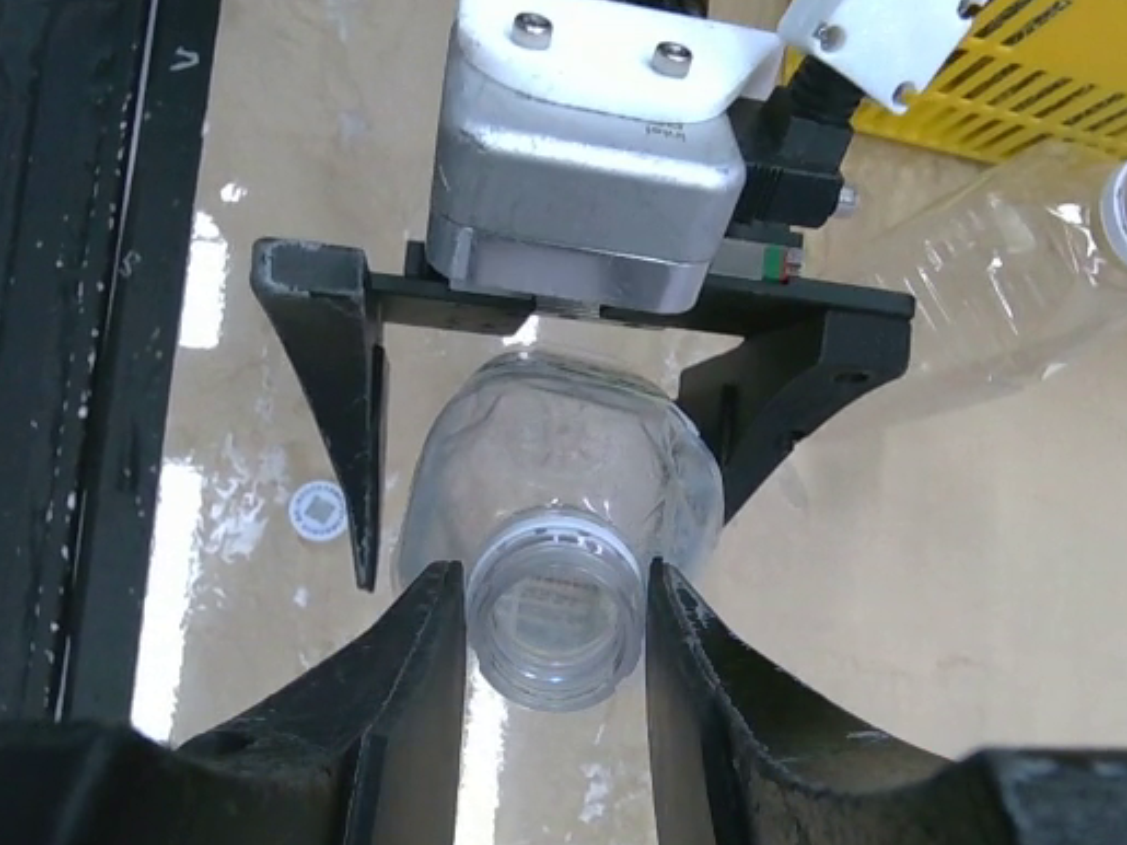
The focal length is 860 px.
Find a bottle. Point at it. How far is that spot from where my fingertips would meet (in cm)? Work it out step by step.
Where the fingertips would meet: pixel (556, 583), depth ≈ 14.9 cm
Bottle: pixel (1064, 237), depth ≈ 29.6 cm
Ahead = object depth − fingertip depth = 29.6 − 14.9 = 14.7 cm
Right of the fingertips ≈ 17.5 cm
Down from the fingertips ≈ -10.2 cm
Straight-line distance = √(ahead² + right² + down²) = √(14.7² + 17.5² + (-10.2)²) = 25.0 cm
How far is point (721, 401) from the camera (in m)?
0.221
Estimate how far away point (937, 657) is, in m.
0.495
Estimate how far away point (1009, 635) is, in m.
0.507
